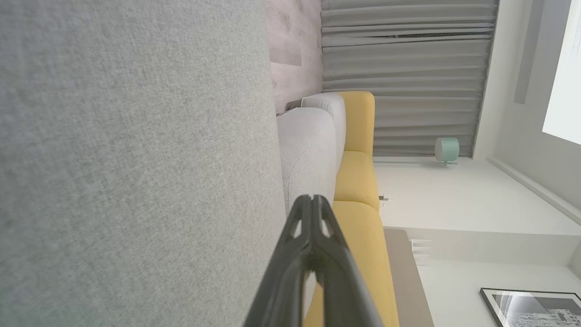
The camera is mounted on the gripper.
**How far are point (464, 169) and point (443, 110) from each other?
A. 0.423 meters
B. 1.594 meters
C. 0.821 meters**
C. 0.821 meters

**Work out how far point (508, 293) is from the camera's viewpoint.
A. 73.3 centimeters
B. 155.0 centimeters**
B. 155.0 centimeters

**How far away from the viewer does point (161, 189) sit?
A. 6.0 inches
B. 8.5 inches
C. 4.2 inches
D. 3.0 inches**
A. 6.0 inches

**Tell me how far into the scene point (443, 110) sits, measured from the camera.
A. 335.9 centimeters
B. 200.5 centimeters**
A. 335.9 centimeters

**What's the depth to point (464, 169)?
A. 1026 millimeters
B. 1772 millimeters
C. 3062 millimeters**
C. 3062 millimeters

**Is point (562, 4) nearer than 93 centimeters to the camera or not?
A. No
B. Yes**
A. No

